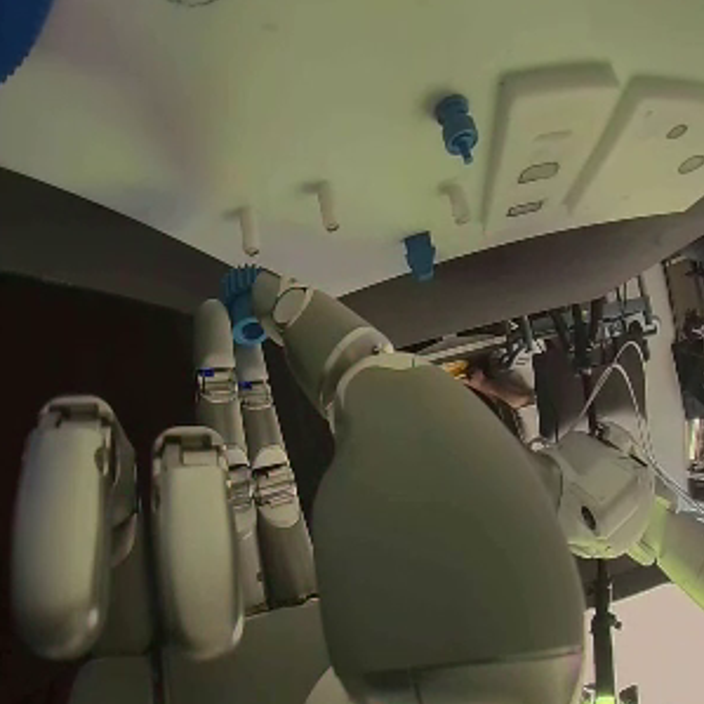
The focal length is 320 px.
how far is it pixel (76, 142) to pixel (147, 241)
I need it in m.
0.077 m

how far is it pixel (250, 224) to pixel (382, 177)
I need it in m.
0.067 m

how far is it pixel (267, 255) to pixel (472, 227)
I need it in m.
0.142 m

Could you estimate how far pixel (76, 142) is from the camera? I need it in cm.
7.6 cm

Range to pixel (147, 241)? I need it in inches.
5.9 in

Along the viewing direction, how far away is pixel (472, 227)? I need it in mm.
218 mm

